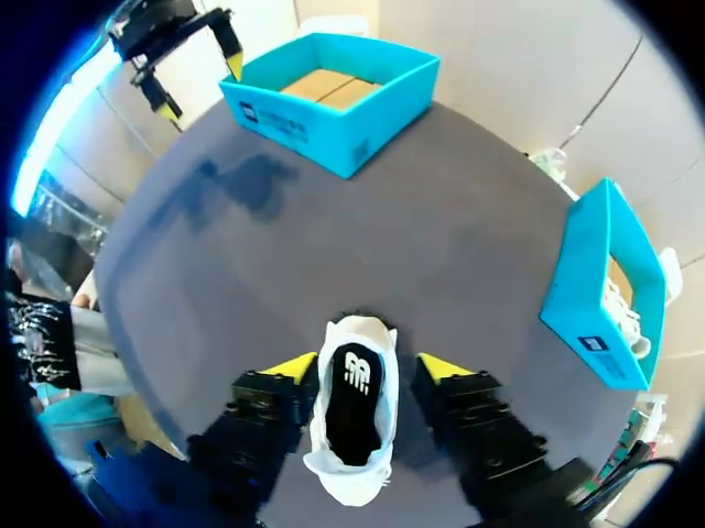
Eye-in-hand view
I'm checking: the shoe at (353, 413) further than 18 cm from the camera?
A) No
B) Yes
B
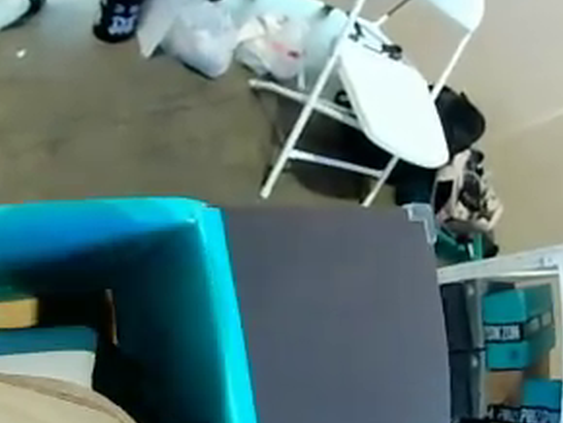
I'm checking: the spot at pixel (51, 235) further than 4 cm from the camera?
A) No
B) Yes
B
